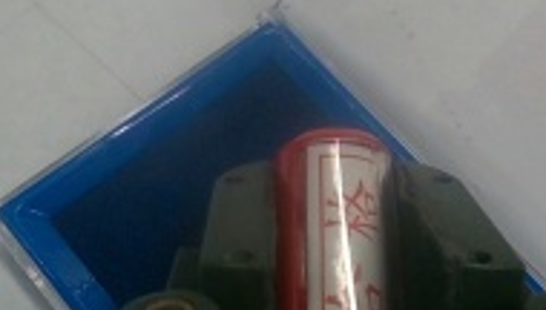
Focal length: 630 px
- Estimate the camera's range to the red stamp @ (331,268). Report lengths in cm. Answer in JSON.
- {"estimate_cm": 9.1}
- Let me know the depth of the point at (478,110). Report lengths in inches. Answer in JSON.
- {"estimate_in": 7.1}
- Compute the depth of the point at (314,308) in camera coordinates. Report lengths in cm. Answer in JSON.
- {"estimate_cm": 8.9}
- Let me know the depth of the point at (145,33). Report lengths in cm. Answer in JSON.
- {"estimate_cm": 17.7}
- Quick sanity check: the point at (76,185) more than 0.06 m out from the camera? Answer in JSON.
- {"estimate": true}
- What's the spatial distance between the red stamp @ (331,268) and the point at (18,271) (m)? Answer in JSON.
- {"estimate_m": 0.090}
